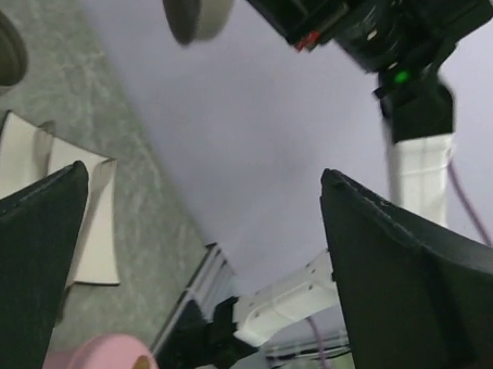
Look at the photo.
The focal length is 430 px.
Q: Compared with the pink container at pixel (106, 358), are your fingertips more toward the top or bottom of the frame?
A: Top.
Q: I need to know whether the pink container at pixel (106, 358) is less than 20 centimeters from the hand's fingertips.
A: Nope.
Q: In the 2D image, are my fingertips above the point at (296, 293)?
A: Yep.
